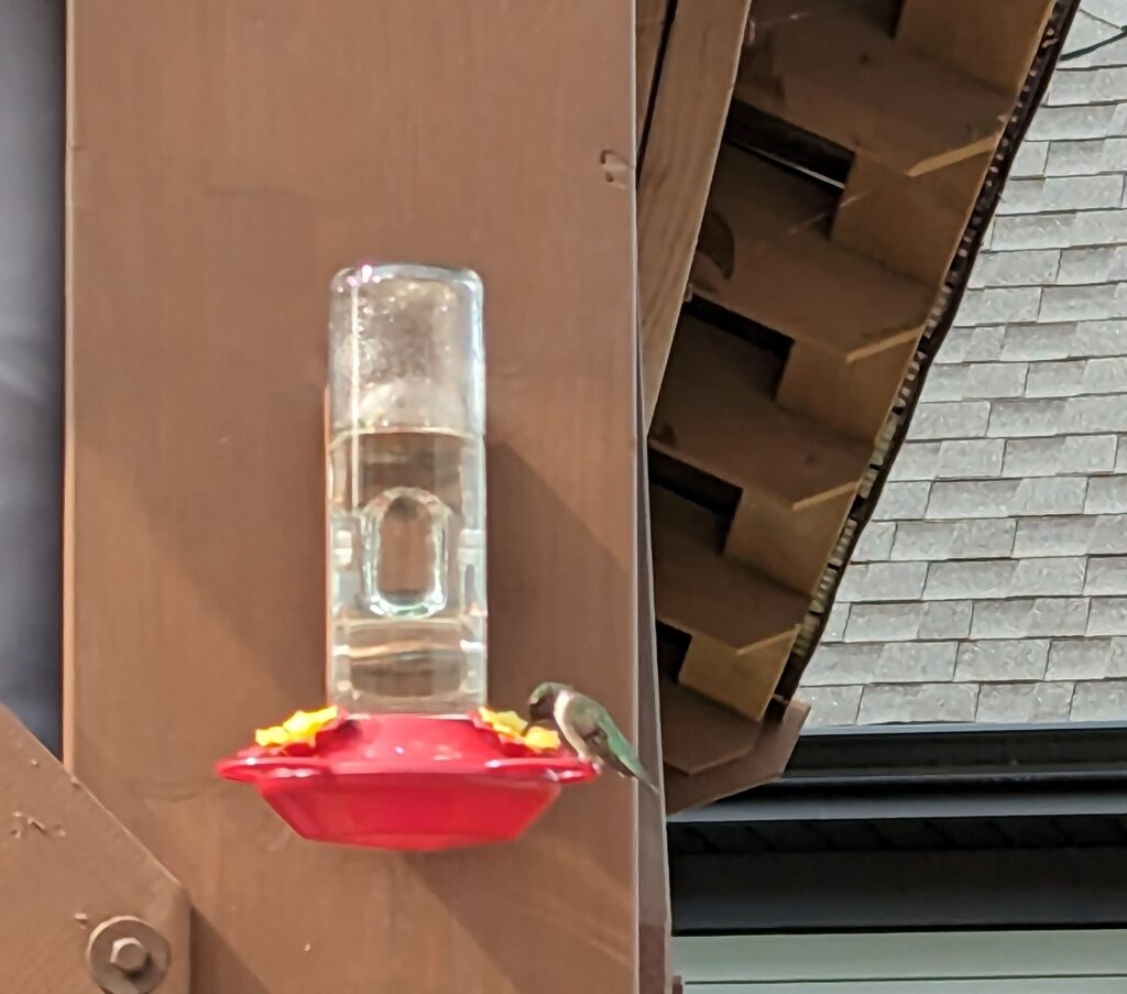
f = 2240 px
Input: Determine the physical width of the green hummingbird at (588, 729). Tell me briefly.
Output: Looks like 0.023 metres.
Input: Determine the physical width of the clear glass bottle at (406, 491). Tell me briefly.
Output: Looks like 0.076 metres.
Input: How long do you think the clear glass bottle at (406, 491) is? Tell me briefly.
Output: I'd put the clear glass bottle at (406, 491) at 0.222 metres.
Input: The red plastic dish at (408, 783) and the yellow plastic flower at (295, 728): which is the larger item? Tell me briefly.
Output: The red plastic dish is bigger in reality.
